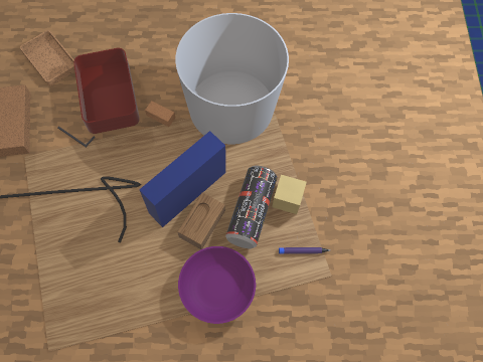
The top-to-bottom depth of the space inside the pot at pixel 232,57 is 14.6 cm.
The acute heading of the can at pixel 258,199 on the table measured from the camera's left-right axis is 73 degrees.
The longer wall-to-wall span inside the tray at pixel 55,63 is 10.3 cm.
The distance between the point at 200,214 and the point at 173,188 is 9.1 cm.
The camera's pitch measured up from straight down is 23 degrees.
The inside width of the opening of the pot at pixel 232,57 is 17.9 cm.
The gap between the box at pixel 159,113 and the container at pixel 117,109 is 1.4 cm.
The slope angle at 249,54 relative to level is 85 degrees.
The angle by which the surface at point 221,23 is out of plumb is 4 degrees.
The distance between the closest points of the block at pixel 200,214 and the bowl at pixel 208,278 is 0.7 cm.
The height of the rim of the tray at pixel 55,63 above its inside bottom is 1.2 cm.
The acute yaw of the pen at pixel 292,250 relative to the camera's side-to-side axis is 1 degree.
